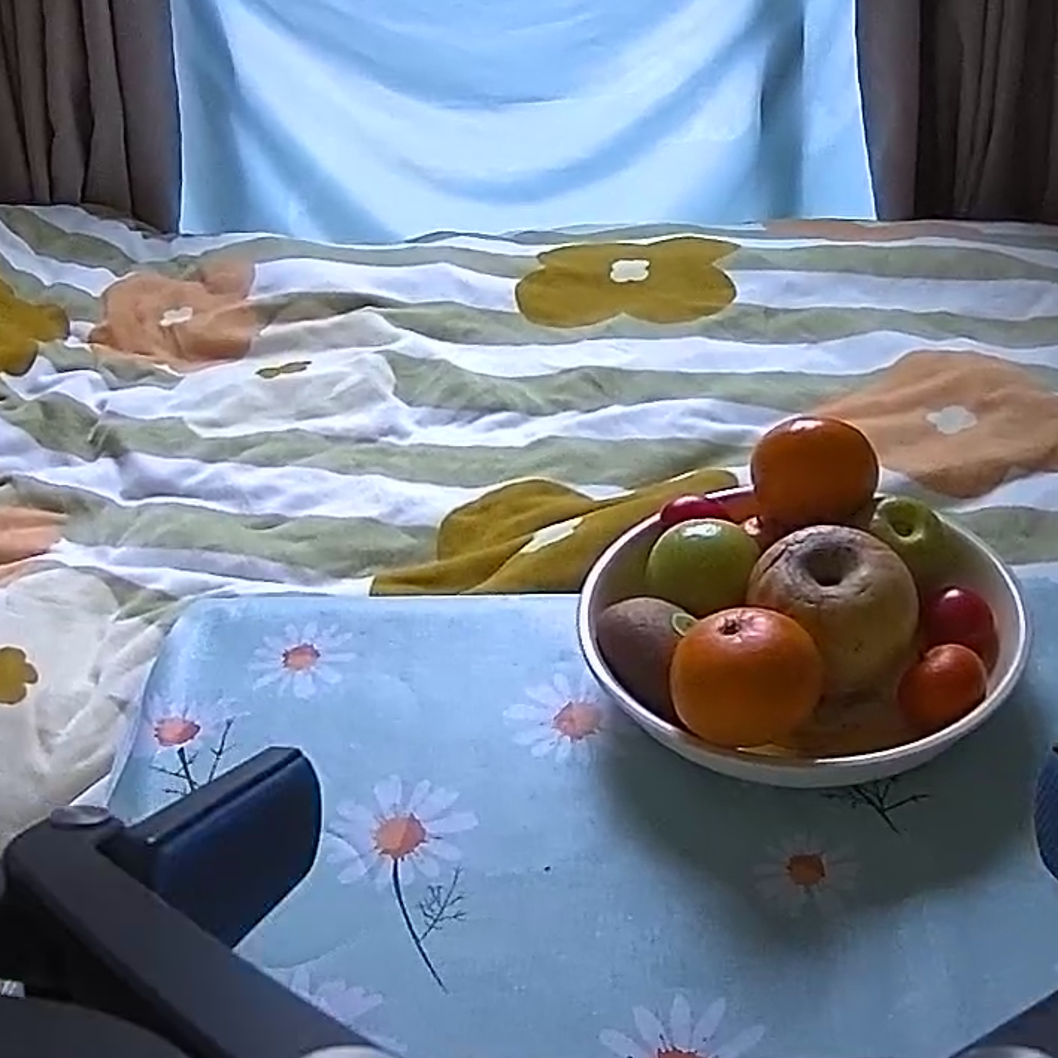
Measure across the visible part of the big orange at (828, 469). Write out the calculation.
Real span ≈ 6.0 cm
Opposite edges: (751, 480), (879, 463)
Span in the image = √((879 - 751)² + (480 - 463)²) = 129 px
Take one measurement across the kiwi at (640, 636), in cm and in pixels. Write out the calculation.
Real span ≈ 4.2 cm
Opposite edges: (631, 694), (647, 597)
Span in the image = √((647 - 631)² + (694 - 597)²) = 98 px
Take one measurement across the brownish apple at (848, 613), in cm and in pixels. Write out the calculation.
Real span ≈ 7.6 cm
Opposite edges: (793, 533), (897, 684)
Span in the image = √((897 - 793)² + (684 - 533)²) = 183 px
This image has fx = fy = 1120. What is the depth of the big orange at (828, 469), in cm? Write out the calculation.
Depth = focal length · real span / span in the image = 1120 · 6.0 / 129 = 52.1 cm
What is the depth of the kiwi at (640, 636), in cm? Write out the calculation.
Depth = focal length · real span / span in the image = 1120 · 4.2 / 98 = 48.0 cm
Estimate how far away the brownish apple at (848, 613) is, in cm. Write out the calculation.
Depth = focal length · real span / span in the image = 1120 · 7.6 / 183 = 46.5 cm
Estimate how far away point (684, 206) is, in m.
1.732
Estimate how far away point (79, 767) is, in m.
0.693
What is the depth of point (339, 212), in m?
1.707
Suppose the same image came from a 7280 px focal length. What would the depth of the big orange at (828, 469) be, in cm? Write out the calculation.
Depth = focal length · real span / span in the image = 7280 · 6.0 / 129 = 338.6 cm
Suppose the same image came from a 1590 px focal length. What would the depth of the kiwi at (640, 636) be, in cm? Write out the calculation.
Depth = focal length · real span / span in the image = 1590 · 4.2 / 98 = 68.1 cm
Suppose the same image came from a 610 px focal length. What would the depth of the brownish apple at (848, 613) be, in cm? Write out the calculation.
Depth = focal length · real span / span in the image = 610 · 7.6 / 183 = 25.3 cm
